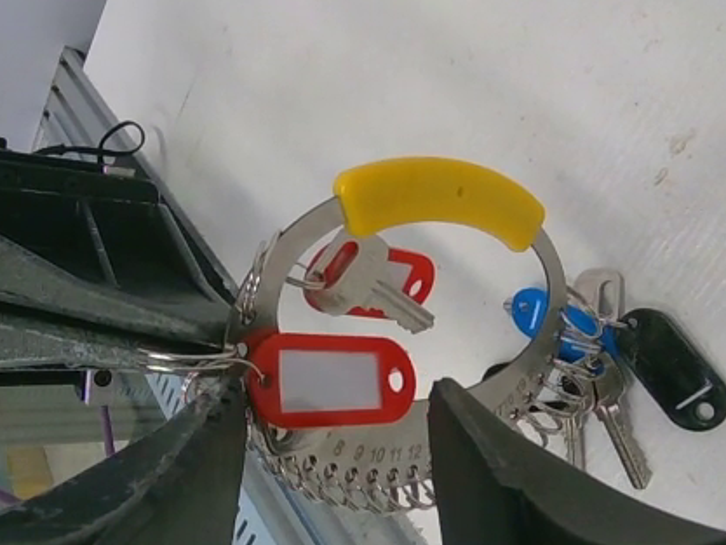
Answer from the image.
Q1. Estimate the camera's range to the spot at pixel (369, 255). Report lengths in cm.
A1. 16.9 centimetres

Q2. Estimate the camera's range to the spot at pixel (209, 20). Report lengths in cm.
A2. 50.2 centimetres

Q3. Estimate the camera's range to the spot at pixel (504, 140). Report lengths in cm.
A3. 31.0 centimetres

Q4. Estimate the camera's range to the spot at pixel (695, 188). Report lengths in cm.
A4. 24.9 centimetres

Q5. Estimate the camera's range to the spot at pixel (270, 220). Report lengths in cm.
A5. 42.4 centimetres

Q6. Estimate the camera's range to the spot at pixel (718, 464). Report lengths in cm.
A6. 23.2 centimetres

